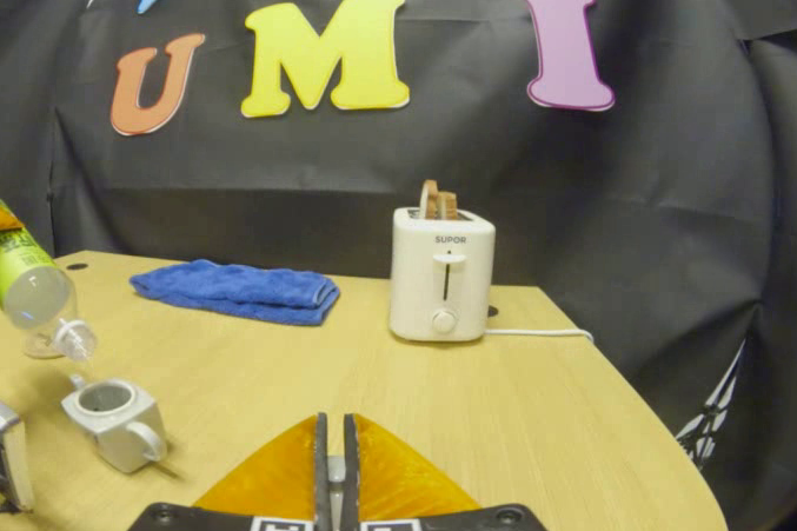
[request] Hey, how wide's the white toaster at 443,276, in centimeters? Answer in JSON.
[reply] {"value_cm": 12.0}
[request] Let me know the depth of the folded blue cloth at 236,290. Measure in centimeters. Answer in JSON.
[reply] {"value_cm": 56.2}
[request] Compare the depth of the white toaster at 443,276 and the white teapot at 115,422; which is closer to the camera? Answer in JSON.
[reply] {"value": "white teapot"}
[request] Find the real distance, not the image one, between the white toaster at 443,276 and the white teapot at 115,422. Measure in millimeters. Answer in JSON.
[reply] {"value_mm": 358}
